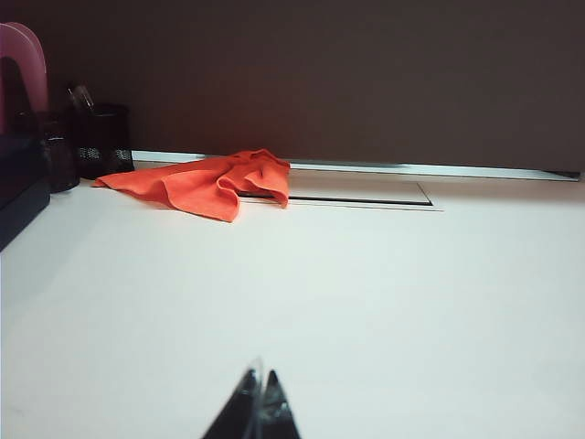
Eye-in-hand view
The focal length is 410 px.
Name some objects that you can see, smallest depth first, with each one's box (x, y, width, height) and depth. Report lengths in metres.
1. black box: [0, 135, 50, 116]; 0.479 m
2. pink curved object: [0, 23, 48, 111]; 0.521 m
3. dark glass jar: [38, 112, 42, 81]; 0.557 m
4. red cloth: [93, 149, 197, 73]; 0.591 m
5. black mesh pen holder: [69, 103, 65, 76]; 0.613 m

